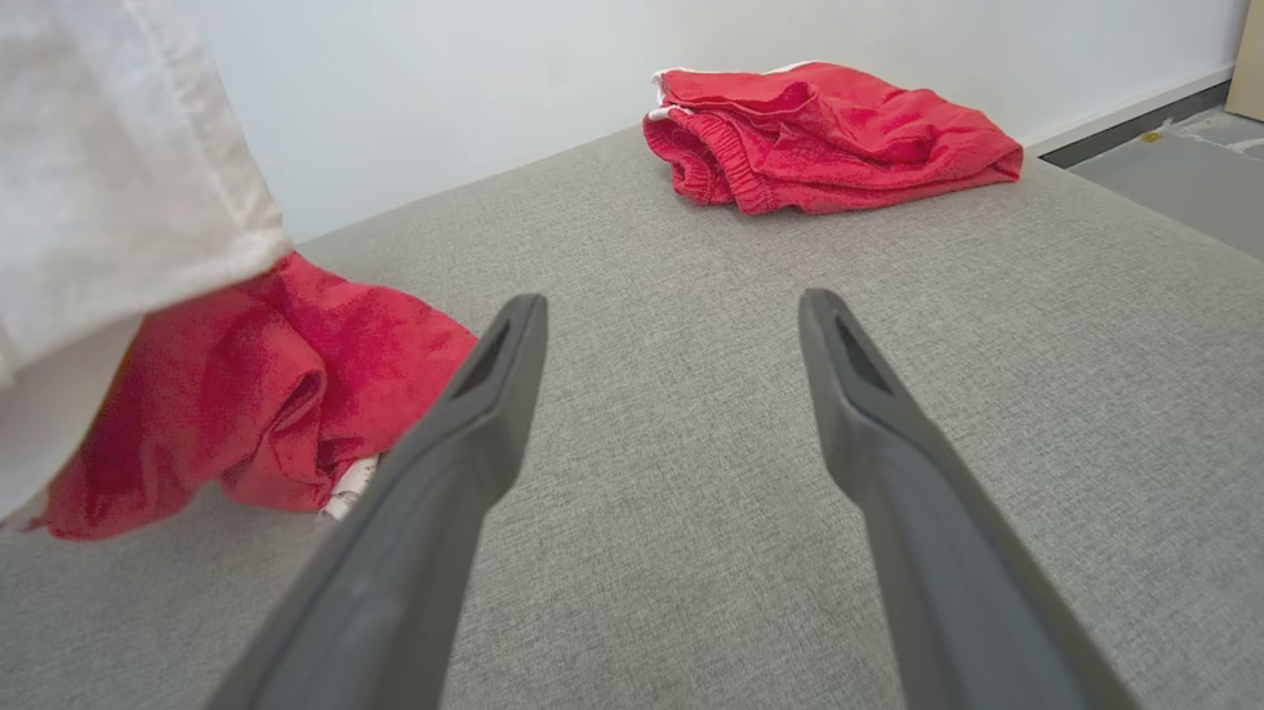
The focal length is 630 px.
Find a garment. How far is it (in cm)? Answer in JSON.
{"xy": [806, 138], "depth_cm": 29.9}
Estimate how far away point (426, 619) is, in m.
0.063
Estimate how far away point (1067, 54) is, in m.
0.804
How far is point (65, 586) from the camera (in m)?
0.213
